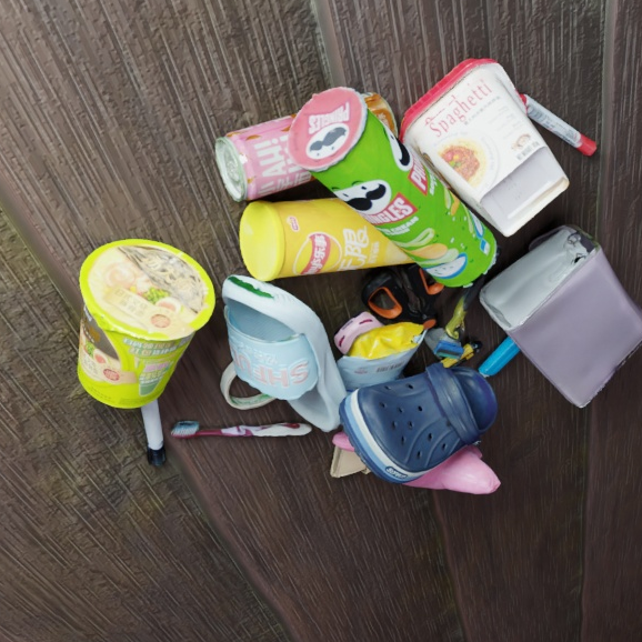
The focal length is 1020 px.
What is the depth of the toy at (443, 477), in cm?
117.2
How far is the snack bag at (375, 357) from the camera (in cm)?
111.4
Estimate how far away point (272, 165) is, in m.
0.83
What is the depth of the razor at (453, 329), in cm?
115.9
